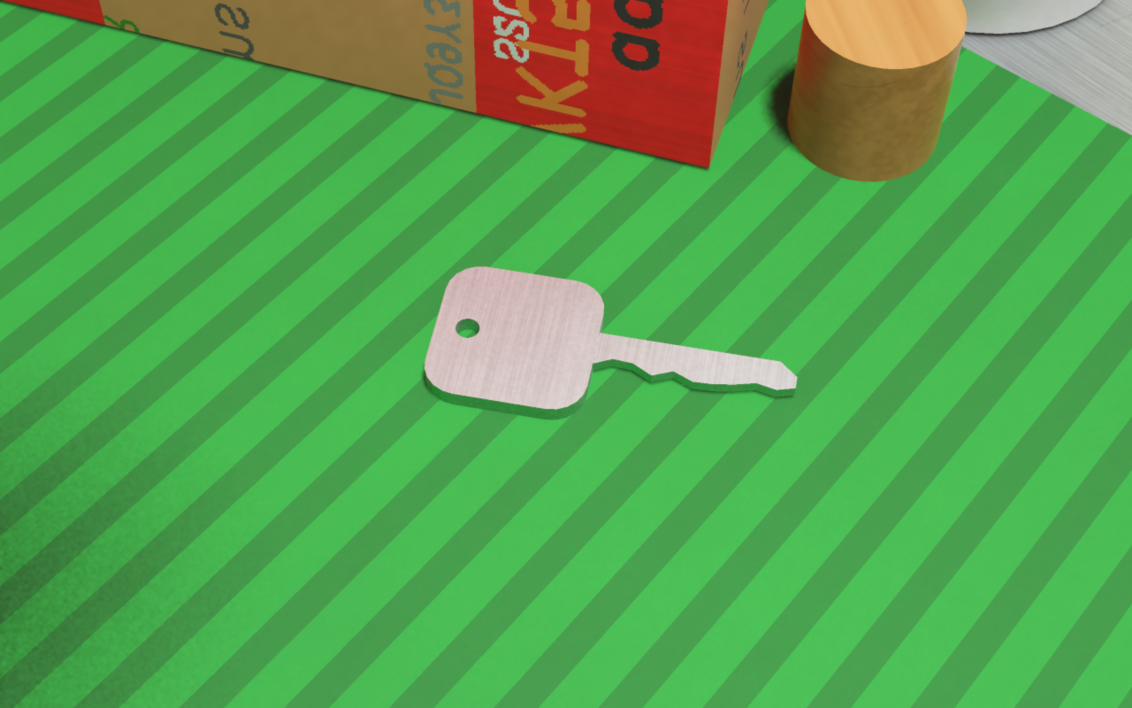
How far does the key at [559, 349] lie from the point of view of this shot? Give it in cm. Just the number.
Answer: 30.6
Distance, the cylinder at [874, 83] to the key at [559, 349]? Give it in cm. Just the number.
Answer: 6.9
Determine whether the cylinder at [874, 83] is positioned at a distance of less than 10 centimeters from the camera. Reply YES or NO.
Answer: NO.
